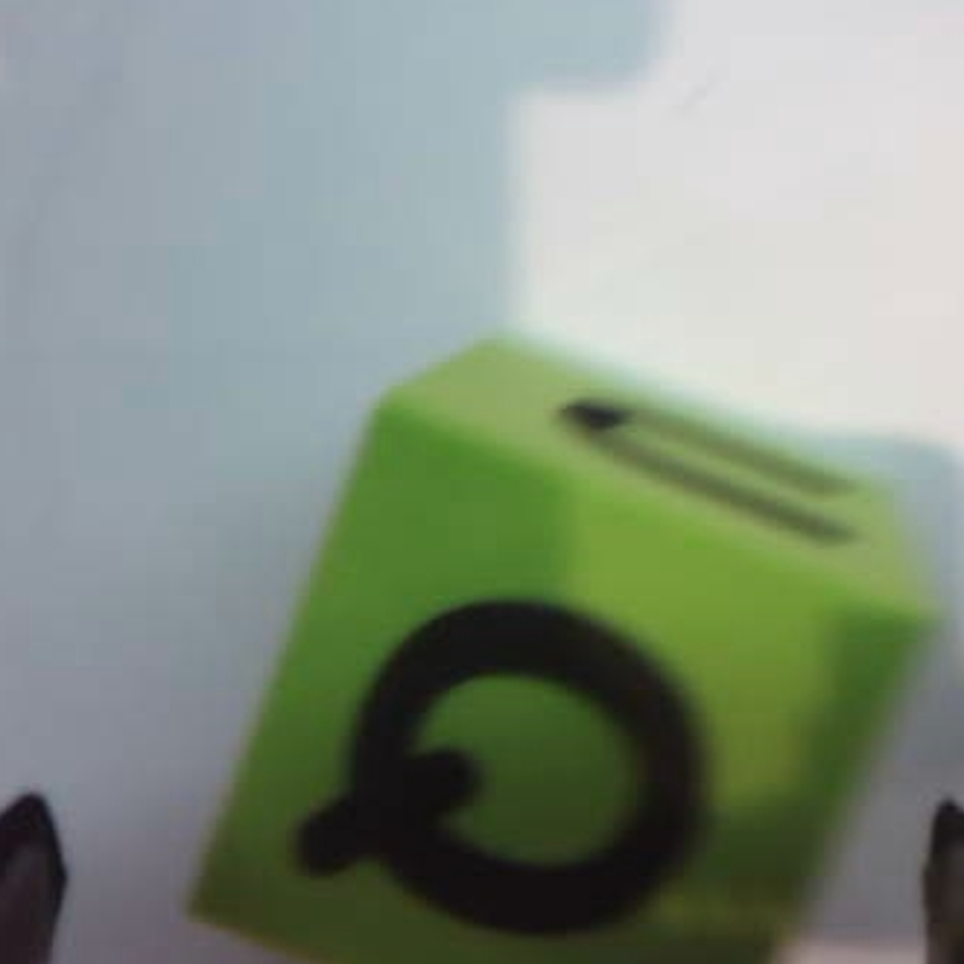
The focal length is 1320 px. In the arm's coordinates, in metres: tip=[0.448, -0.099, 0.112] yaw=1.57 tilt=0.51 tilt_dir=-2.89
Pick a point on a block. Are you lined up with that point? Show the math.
Block: at (606, 635)
Spot straight below the gripper: (538, 757)
Gap right in the picture ≈ 0.006 m
Gap up in the picture ≈ 0.011 m
Picture right, in the arm's axes = (cos(yaw), sin(yaw)) = (cos(1.57), sin(1.57)) = (0.001, 1.000)
Picture up, in the arm's axes = (-sin(yaw), cos(yaw)) = (-1.000, 0.001)
Move = gap right · picture right + gap up · picture up = 0.006 · (0.001, 1.000) + 0.011 · (-1.000, 0.001) = (-0.011, 0.006) m
New position = tip + move = (0.448, -0.099) + (-0.011, 0.006) = (0.437, -0.093) m
Distance to move = √((-0.011)² + 0.006²) = 0.013 m
Lined up (within 0.02 m)? 0.013 < 0.02, so yes
